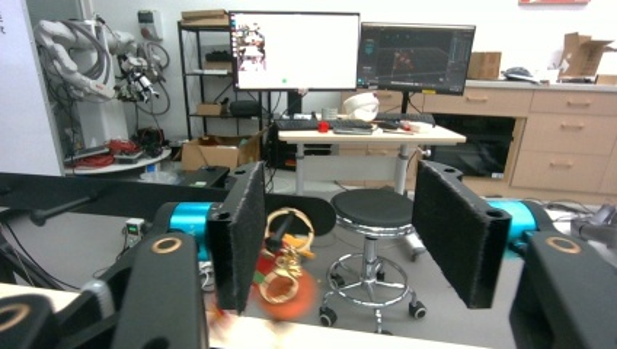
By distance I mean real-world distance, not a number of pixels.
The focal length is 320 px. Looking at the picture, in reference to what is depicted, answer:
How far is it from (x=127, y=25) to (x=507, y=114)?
3324mm

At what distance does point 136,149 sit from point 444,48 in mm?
2364

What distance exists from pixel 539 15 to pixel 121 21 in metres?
3.585

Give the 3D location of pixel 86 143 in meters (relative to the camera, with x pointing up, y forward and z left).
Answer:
(0.250, 2.579, 1.827)

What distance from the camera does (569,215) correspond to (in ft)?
6.583

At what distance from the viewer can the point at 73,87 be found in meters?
2.249

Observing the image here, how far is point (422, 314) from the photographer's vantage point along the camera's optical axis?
1209 millimetres

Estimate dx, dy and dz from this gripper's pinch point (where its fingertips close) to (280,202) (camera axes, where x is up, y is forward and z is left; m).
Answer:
(-0.011, 0.074, 0.026)

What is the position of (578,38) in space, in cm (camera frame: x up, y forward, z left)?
(96.7, 224.5, -192.5)

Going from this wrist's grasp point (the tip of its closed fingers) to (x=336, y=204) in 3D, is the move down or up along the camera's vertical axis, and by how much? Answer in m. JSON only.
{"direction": "down", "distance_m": 0.100}

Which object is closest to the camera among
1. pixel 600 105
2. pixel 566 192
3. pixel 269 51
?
pixel 269 51

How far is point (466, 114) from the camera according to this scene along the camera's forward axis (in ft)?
7.259

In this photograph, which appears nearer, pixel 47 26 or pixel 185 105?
pixel 47 26

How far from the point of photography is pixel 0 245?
1.087 metres

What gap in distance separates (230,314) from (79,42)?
2.704m

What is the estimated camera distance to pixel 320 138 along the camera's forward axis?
49.65 inches

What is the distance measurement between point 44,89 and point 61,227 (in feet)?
2.762

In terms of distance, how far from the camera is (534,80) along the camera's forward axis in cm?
212.9

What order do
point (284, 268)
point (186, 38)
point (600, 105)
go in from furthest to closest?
1. point (186, 38)
2. point (600, 105)
3. point (284, 268)

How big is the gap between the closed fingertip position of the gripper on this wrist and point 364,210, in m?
0.972

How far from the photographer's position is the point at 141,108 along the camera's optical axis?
10.254 feet

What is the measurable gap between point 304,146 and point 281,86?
1099 mm

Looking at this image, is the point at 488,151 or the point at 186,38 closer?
the point at 488,151

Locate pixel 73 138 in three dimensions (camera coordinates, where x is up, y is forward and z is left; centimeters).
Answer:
(27.5, 247.6, 185.9)

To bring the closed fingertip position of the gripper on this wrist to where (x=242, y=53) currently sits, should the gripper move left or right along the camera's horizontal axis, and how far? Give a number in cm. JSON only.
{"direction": "left", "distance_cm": 32.3}

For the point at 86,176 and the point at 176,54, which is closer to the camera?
the point at 86,176

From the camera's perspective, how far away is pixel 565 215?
78.86 inches
